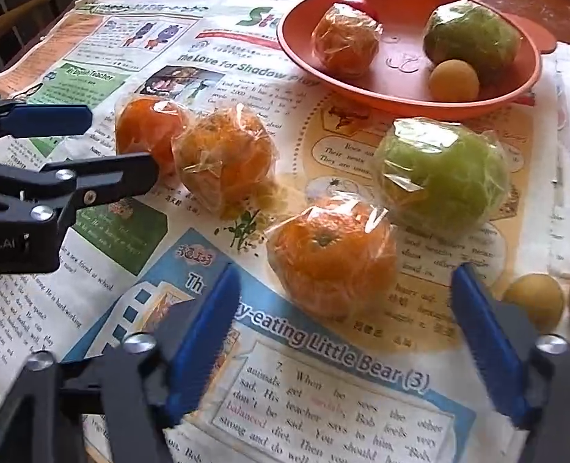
**Question:** I want to know how far pixel 360,358 is from the camera. [centimetres] Answer in JSON.
**Answer:** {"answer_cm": 12.2}

**Question:** How long would a straight line from the small yellow fruit at 453,80 to the wrapped green fruit at 471,39 be, in centimetres? Answer in JSON.
**Answer:** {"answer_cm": 2.8}

**Question:** Compare pixel 70,48 with the orange plate at 343,90: which one is closer to the camera? Answer in JSON.
**Answer:** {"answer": "orange plate at 343,90"}

**Question:** Is it the case that pixel 521,377 lies farther from the camera than pixel 368,189? Answer in JSON.
**Answer:** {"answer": false}

**Question:** How far away does the small yellow fruit at 453,80 sit from the point where this was shot, in centimetres? Answer in JSON.
**Answer:** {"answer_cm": 15.6}

**Question:** Tell me how far into the scene the wrapped green fruit at 471,39 sits, measured from the camera. [centimetres] Answer in JSON.
**Answer:** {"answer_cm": 15.5}

**Question:** is pixel 167,112 behind pixel 182,17 depth-wise
Answer in JSON.
**Answer:** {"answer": false}

